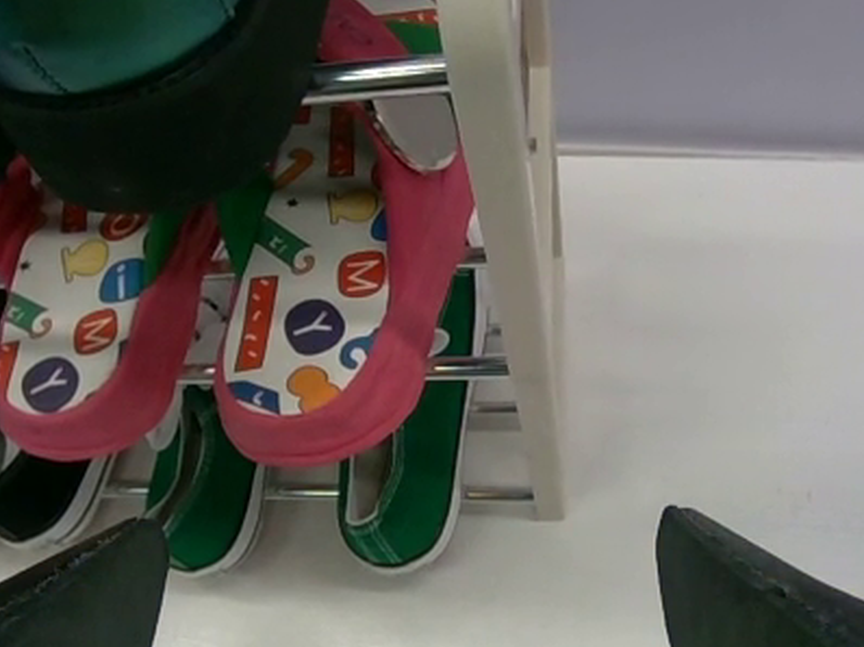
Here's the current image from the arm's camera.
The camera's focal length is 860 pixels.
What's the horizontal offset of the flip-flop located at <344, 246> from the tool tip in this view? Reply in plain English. The lateral move that lines the hand up with the flip-flop located at <344, 246> is 0.033 m to the left.
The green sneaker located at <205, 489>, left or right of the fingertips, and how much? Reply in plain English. The TCP must translate sideways to align with the green sneaker located at <205, 489>, by 0.125 m to the left.
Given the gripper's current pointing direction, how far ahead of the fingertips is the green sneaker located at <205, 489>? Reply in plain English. Measured along the approach axis, the fingertips are short of the green sneaker located at <205, 489> by 0.199 m.
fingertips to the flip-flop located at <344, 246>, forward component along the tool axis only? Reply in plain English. The forward offset of the flip-flop located at <344, 246> from the gripper's fingertips along the approach axis is 0.203 m.
